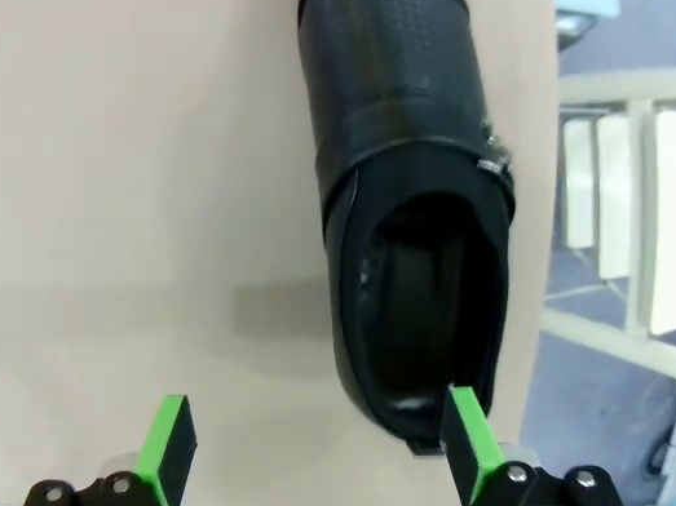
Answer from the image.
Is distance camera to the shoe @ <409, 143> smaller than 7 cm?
no
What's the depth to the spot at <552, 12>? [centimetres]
23.5 cm, roughly.
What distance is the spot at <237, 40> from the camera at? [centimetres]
Approximately 21.9 cm.
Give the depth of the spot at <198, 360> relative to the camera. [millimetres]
It's roughly 253 mm from the lens.
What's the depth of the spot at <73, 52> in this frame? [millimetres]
About 207 mm.
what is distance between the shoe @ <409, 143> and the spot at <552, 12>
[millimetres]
It comes to 172 mm.
